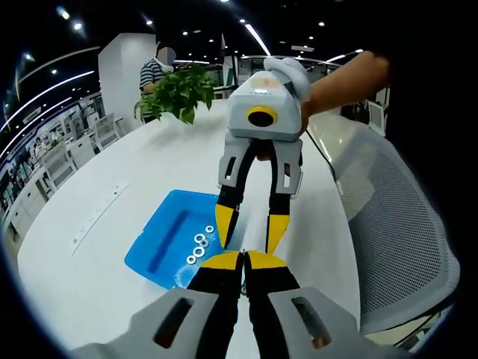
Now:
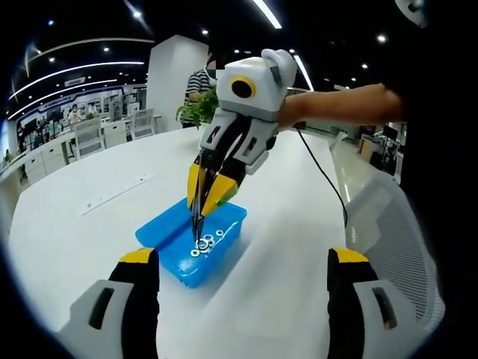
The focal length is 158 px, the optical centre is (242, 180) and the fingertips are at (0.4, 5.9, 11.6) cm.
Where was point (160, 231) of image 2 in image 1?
[149, 247]
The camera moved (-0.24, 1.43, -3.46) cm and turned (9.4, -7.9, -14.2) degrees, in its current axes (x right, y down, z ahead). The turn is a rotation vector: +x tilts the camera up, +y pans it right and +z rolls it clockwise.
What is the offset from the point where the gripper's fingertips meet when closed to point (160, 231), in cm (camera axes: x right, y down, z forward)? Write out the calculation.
In image 1: (149, 247)
Lens distortion: significant, but it mostly cancels in the depth
With the camera's turn undone = (149, 247) rotated by (-9.4, 7.9, 14.2) degrees = (155, 250)
Parallax in y = 250 − 231 = 19 px
Pixels from centre = 250 − 180 = 70 px
Depth = (focal length × move down − pixels from centre × move ahead) / parallax = (158 × 1.43 − 70 × (-3.46)) / 19 = (225.94 − (-242.2)) / 19 = 468.14 / 19 = 24.6 cm
Right of the camera ≈ -14.6 cm
Down from the camera ≈ 9.1 cm
Offset = (right, down, depth) − fingertips = (-14.6, 9.1, 24.6) − (0.4, 5.9, 11.6) = (-15.0, 3.2, 13.0) cm
Would the fingertips close on that exact spot? no
